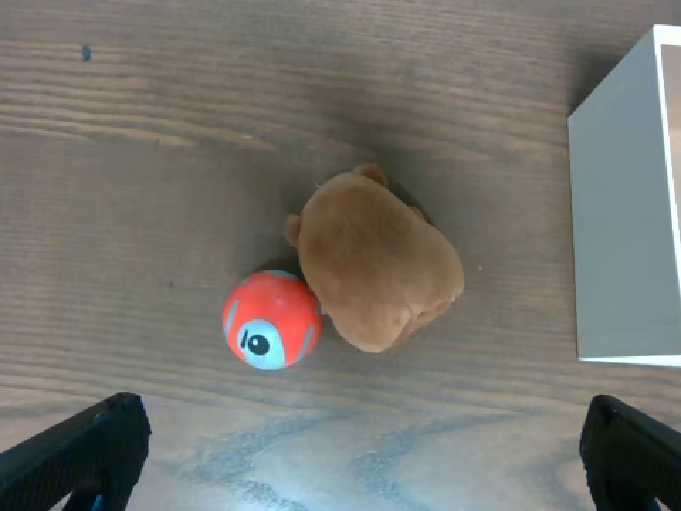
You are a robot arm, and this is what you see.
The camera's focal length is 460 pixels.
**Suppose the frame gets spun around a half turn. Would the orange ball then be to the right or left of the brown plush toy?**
Right

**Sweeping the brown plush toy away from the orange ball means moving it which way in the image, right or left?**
Right

